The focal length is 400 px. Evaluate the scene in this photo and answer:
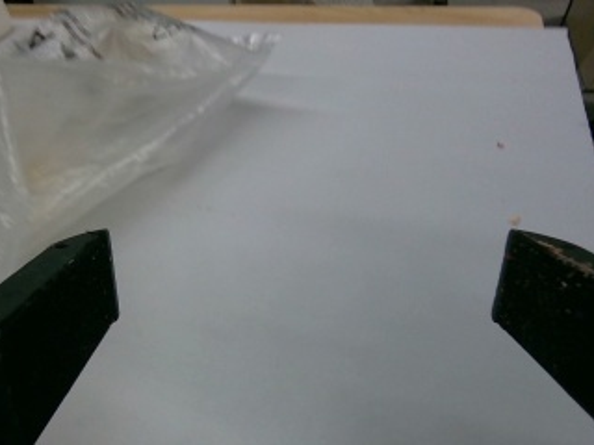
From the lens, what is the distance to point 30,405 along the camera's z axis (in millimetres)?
61

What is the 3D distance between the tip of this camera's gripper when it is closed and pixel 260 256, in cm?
8.0

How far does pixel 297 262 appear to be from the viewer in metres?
0.187

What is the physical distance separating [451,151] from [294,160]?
88 millimetres

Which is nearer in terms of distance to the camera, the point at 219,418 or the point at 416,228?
the point at 219,418

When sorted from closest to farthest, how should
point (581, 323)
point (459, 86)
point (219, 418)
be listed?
point (581, 323)
point (219, 418)
point (459, 86)

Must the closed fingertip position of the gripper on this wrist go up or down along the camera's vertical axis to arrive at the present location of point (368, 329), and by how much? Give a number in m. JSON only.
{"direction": "down", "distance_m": 0.036}

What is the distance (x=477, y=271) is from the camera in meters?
0.177

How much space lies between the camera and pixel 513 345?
6.09 inches

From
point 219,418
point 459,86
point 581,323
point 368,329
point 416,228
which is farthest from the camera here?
point 459,86

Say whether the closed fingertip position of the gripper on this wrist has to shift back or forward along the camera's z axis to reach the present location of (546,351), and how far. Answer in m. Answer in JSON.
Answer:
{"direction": "back", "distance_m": 0.030}

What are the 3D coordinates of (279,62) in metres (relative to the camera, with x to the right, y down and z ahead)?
(-0.015, -0.129, 0.324)

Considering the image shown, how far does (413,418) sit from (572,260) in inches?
3.37

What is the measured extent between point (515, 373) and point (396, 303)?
46mm

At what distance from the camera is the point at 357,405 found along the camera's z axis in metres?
0.142

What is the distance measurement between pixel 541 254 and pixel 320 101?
21.9 centimetres

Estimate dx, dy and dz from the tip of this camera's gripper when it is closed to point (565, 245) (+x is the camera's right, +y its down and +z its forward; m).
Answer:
(0.054, -0.002, -0.029)

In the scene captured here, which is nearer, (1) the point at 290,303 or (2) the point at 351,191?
(1) the point at 290,303

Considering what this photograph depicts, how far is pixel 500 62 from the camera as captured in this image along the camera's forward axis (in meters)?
0.296

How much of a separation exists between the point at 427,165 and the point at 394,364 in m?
0.116

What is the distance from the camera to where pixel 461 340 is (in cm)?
15.6

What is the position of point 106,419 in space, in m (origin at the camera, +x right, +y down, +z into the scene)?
(-0.069, 0.072, 0.141)

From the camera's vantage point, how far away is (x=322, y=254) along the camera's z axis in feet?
0.618

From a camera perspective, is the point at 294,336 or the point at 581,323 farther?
the point at 294,336

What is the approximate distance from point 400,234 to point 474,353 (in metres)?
0.061

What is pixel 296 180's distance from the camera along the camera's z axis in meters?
0.224

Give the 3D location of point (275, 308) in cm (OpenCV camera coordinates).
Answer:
(-0.9, 3.6, 17.0)
